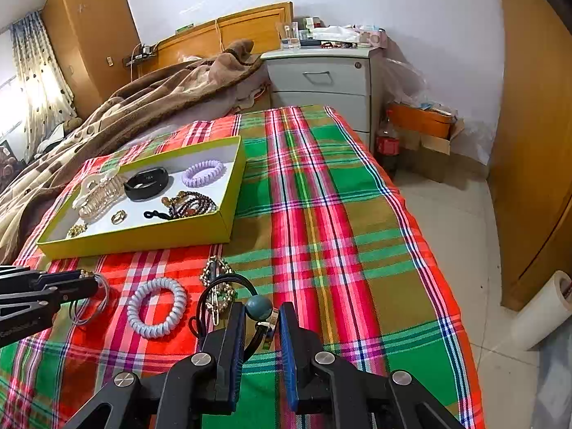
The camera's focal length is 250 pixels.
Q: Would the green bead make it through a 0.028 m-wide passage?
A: Yes.
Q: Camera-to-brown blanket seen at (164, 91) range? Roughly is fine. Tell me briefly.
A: 0.97 m from the camera.
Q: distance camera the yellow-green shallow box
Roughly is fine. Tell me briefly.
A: Depth: 0.21 m.
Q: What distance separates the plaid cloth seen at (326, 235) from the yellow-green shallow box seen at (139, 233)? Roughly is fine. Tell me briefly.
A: Approximately 0.16 m.
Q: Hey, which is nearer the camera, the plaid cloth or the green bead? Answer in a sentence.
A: The green bead is in front.
